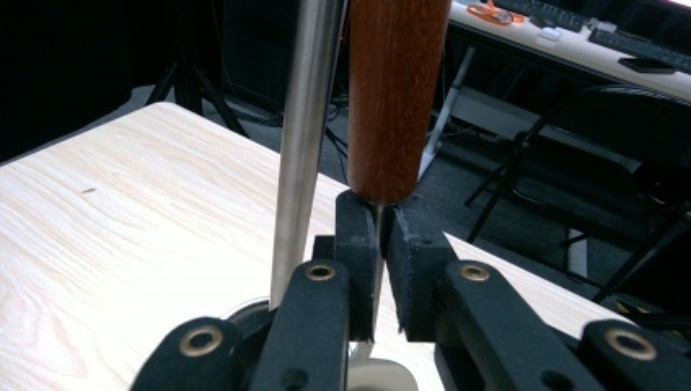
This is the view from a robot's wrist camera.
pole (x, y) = (x=305, y=147)
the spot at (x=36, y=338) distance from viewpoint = 31.0 cm
